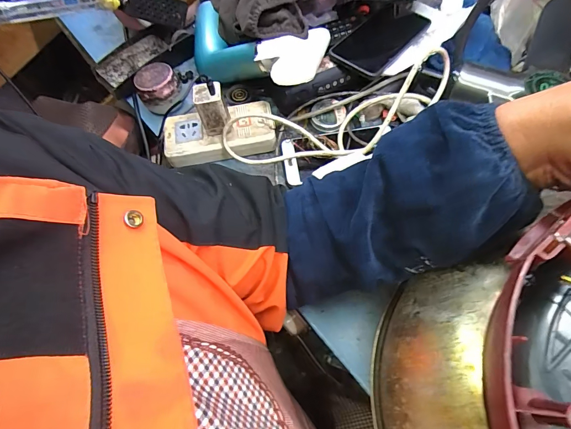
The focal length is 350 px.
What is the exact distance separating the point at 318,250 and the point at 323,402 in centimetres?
44.3

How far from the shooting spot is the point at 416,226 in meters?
0.248

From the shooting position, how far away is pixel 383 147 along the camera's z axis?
0.257 meters

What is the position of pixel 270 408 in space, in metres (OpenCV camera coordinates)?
(-0.011, 0.136, 0.244)

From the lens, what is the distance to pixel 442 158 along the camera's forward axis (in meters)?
0.224

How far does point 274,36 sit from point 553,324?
1.337ft

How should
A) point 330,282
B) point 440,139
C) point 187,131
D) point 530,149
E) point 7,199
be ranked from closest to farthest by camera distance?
point 7,199, point 530,149, point 440,139, point 330,282, point 187,131

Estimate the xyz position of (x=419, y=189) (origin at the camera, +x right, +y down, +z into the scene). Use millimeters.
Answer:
(90, -16, 231)

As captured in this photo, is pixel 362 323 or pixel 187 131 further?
pixel 187 131

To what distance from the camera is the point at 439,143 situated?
8.99 inches

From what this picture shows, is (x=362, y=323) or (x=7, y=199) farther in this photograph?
(x=362, y=323)

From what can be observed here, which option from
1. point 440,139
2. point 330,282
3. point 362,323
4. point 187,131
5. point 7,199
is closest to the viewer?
point 7,199

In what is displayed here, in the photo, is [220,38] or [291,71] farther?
[220,38]

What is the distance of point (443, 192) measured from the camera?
219 millimetres

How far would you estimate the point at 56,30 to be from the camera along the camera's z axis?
2.877ft

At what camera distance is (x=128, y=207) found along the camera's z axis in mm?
203

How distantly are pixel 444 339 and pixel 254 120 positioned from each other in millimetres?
339

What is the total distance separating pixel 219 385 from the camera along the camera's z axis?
221 mm

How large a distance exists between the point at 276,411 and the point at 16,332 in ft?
0.571

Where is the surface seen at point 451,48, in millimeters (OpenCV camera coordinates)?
(227, -225, 471)

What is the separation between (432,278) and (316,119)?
280 millimetres

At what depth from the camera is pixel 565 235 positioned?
0.578 ft

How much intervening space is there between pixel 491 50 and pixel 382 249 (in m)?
0.397
